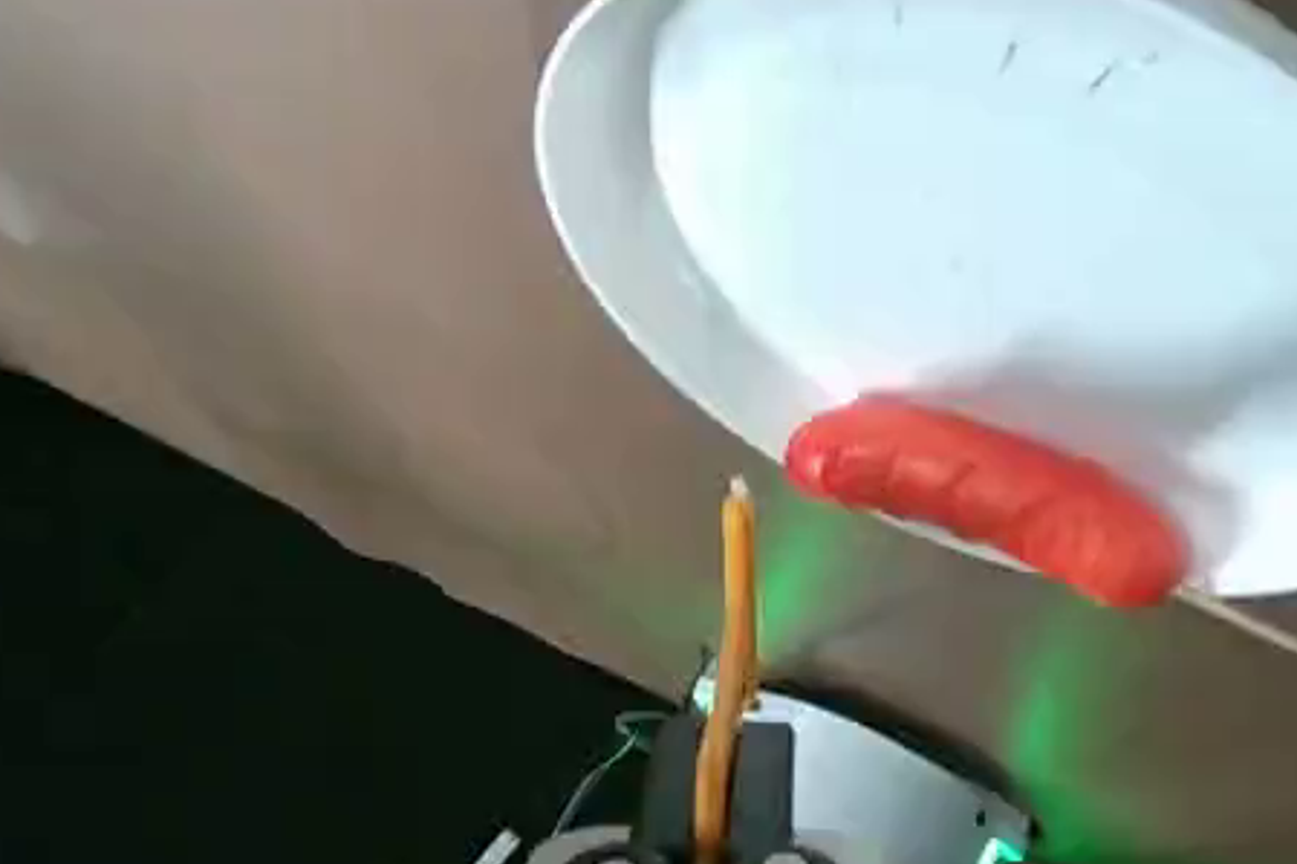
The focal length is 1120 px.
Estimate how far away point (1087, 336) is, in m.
0.222
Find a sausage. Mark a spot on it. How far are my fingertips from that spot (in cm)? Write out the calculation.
Where the fingertips would meet: pixel (731, 772), depth ≈ 15.6 cm
Sausage: pixel (957, 475), depth ≈ 25.7 cm
Forward = object depth − fingertip depth = 25.7 − 15.6 = 10.1 cm
Right of the fingertips ≈ 4.6 cm
Down from the fingertips ≈ -3.3 cm
Distance = √(forward² + right² + down²) = √(10.1² + 4.6² + (-3.3)²) = 11.6 cm
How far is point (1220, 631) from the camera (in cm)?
30.7
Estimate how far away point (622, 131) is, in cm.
22.9
